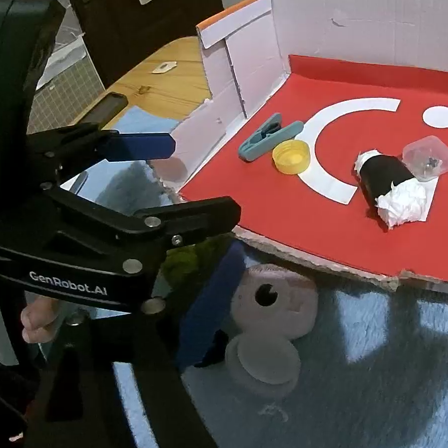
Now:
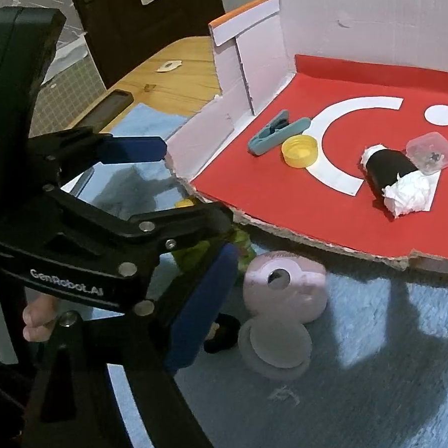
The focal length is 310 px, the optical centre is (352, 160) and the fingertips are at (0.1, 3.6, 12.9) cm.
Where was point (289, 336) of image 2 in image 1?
[278, 352]
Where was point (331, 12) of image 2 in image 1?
[328, 11]
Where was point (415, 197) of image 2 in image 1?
[410, 207]
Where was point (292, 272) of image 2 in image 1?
[280, 287]
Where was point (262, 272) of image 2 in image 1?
[251, 286]
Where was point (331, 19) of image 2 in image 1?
[327, 18]
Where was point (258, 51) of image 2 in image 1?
[250, 52]
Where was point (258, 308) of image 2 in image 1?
[246, 324]
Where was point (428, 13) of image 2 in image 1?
[428, 12]
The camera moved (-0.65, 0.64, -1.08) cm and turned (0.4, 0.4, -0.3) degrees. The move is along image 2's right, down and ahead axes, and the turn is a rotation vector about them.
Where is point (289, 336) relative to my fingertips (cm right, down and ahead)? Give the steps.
Same point in image 1: (278, 352)
Lens distortion: too large to triangulate
Estimated depth ≈ 15.0 cm
Right of the camera ≈ -3.5 cm
Down from the camera ≈ 9.8 cm
Offset = (right, down, depth) - fingertips = (-3.5, 9.8, 15.0) - (0.1, 3.6, 12.9) = (-3.6, 6.2, 2.1) cm
Between the fingers? no
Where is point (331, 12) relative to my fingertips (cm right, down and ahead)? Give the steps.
Same point in image 1: (328, 11)
Lens distortion: too large to triangulate
Estimated depth ≈ 29.2 cm
Right of the camera ≈ -2.1 cm
Down from the camera ≈ -15.2 cm
Offset = (right, down, depth) - fingertips = (-2.1, -15.2, 29.2) - (0.1, 3.6, 12.9) = (-2.2, -18.8, 16.3) cm
Between the fingers? no
